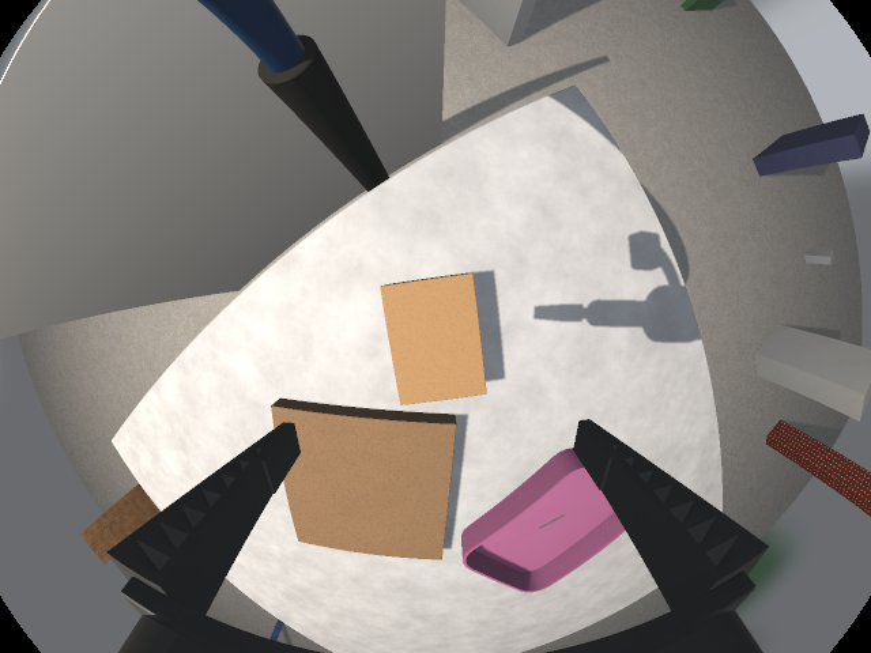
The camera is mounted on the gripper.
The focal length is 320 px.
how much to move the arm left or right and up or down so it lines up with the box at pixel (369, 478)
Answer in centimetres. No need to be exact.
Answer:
You'd go 9 cm to the left and 21 cm down.
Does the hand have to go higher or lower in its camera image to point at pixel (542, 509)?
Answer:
Should be down.
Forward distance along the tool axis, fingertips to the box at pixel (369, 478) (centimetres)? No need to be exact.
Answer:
Estimated 23 cm.
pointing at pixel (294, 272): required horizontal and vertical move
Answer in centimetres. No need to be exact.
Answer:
Slide 17 cm to the left and 5 cm up.
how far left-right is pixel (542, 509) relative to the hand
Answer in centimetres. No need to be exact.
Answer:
Just about 16 cm to the right.
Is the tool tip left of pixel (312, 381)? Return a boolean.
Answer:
False
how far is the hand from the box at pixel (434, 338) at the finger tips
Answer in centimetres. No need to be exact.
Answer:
Close to 22 cm.
